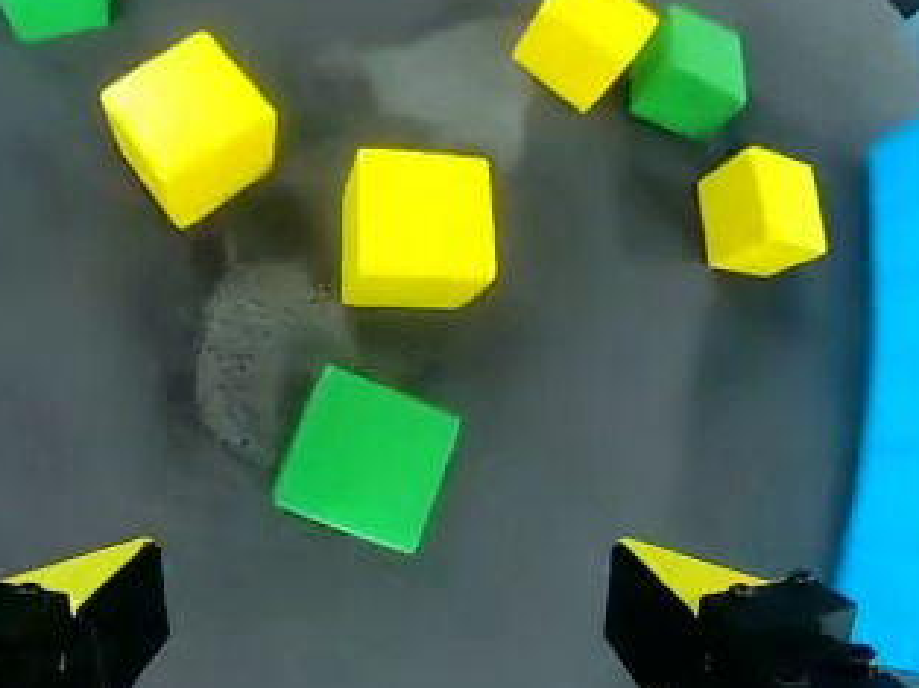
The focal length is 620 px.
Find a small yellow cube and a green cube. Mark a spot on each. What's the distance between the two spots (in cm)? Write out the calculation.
Small yellow cube: pixel (419, 209), depth ≈ 12.7 cm
Green cube: pixel (367, 458), depth ≈ 11.8 cm
Difference in the image plane ≈ 5.1 cm
Depth difference = 12.7 - 11.8 = 0.9 cm
Total distance = sqrt(difference in the image plane^2 + depth difference^2) = sqrt(5.1^2 + 0.9^2) = 5.2 cm
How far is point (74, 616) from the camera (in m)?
0.067
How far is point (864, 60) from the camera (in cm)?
23.1
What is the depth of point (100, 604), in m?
0.075
